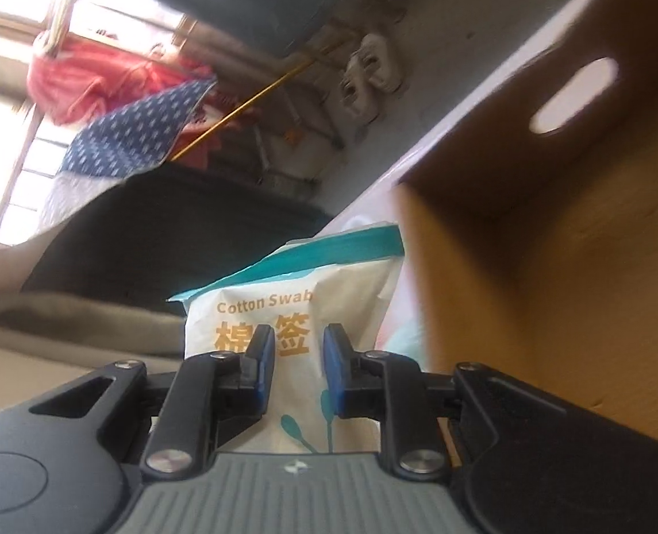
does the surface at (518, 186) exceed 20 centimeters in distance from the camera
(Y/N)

Y.

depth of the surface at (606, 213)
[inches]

10.2

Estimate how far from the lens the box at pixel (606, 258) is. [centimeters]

25.4

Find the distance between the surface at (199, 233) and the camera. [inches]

36.1

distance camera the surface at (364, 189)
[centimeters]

126.2

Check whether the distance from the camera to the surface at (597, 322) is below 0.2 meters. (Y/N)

N.

